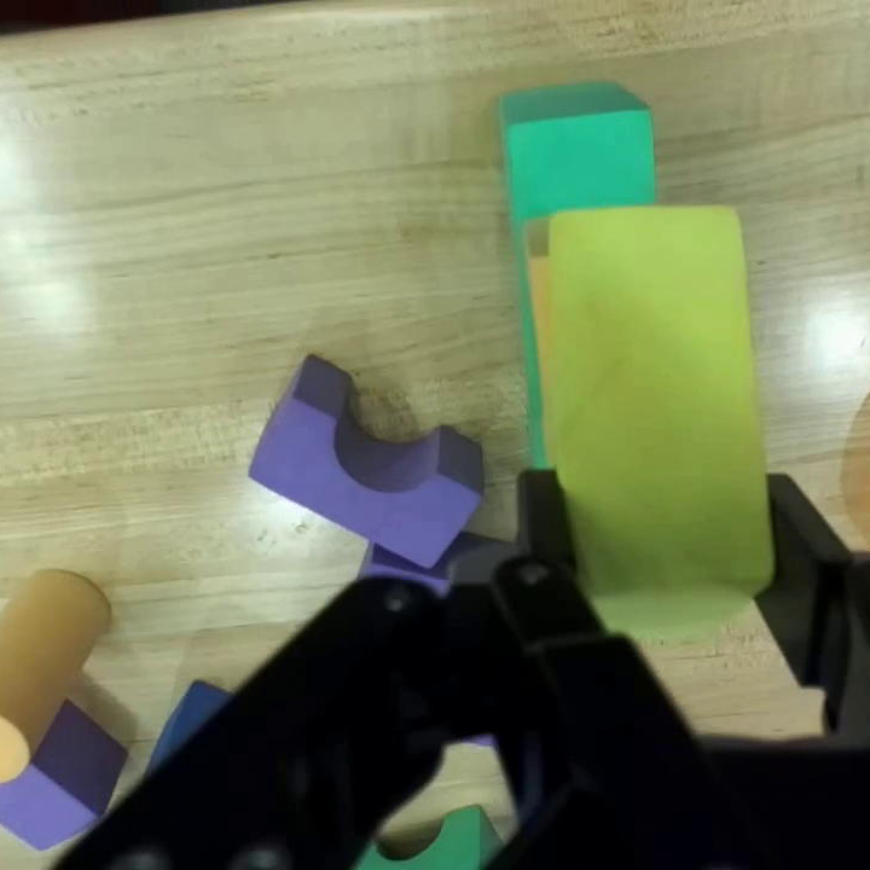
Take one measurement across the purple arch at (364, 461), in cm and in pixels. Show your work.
Actual size ≈ 7.8 cm
Edge pixels: (274, 409), (468, 522)
Size in pixels = √((468 − 274)² + (522 − 409)²) = 225 px
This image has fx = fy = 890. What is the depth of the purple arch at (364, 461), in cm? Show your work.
Depth = focal length × actual size / size in pixels = 890 × 7.8 / 225 = 30.9 cm
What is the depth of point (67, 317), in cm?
31.7
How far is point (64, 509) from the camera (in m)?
0.355
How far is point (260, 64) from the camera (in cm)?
28.0
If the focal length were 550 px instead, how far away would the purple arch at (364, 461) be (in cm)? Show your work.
Depth = focal length × actual size / size in pixels = 550 × 7.8 / 225 = 19.1 cm
